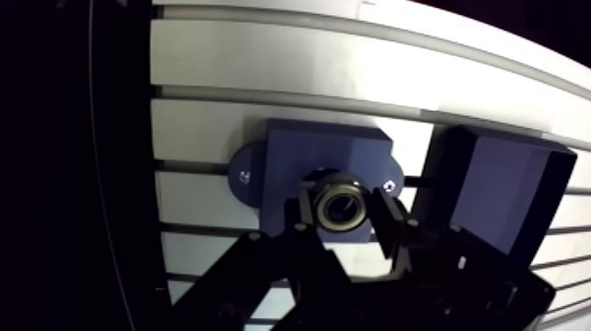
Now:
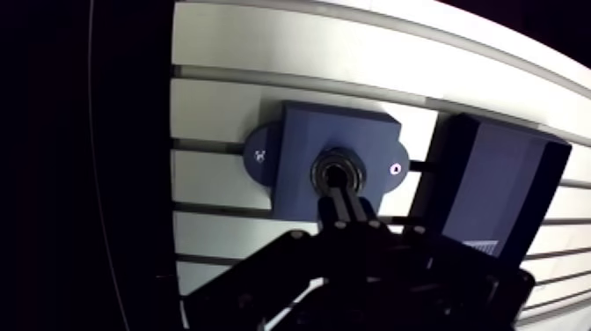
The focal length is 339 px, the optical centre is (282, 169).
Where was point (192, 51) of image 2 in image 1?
[170, 72]
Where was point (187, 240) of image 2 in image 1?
[177, 260]
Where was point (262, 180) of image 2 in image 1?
[248, 201]
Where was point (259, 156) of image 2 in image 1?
[244, 177]
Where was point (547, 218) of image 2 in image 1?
[552, 227]
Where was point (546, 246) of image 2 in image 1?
[553, 255]
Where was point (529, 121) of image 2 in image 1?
[533, 130]
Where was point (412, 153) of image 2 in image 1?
[406, 169]
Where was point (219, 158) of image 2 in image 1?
[204, 179]
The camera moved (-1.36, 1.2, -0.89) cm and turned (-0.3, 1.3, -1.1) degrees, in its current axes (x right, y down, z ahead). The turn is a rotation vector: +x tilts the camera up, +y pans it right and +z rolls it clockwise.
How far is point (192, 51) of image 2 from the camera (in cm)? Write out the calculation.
In image 1: (170, 72)
Lens distortion: too large to triangulate
Depth ~ 19.8 cm
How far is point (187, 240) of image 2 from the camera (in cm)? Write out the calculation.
In image 1: (177, 260)
Lens distortion: too large to triangulate
Depth ~ 25.8 cm
